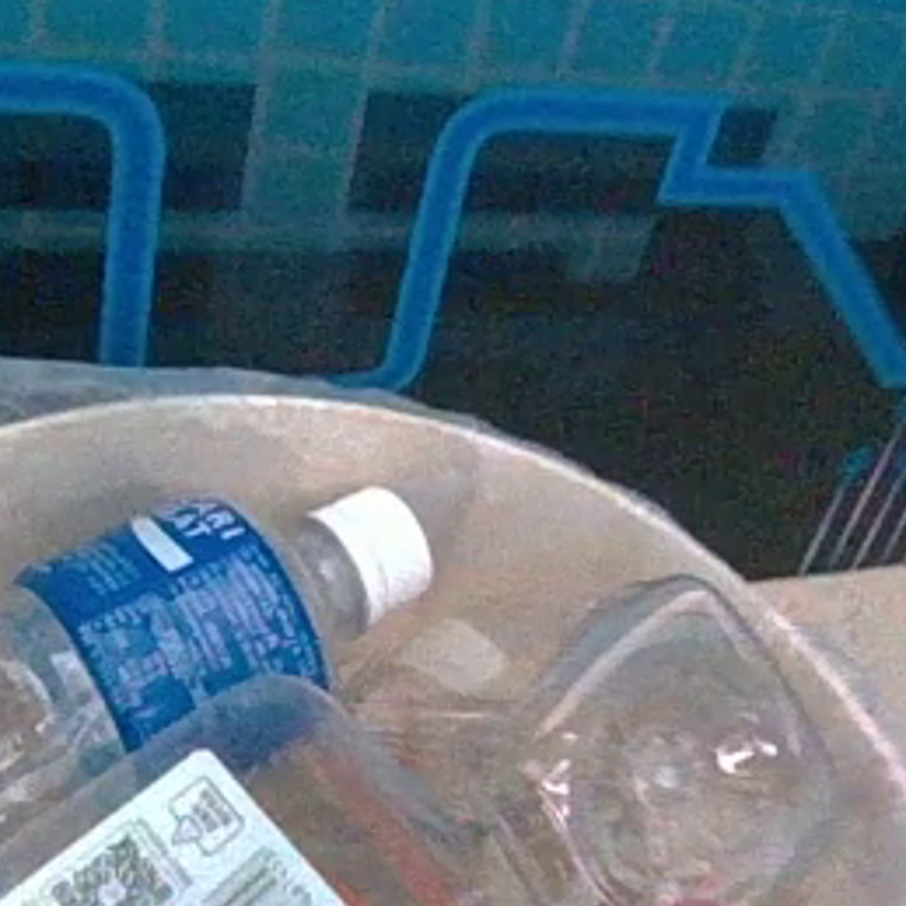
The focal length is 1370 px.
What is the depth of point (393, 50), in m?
0.482
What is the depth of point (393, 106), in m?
0.495
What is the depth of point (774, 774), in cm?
24.2
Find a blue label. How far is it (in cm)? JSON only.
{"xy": [180, 606], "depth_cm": 27.8}
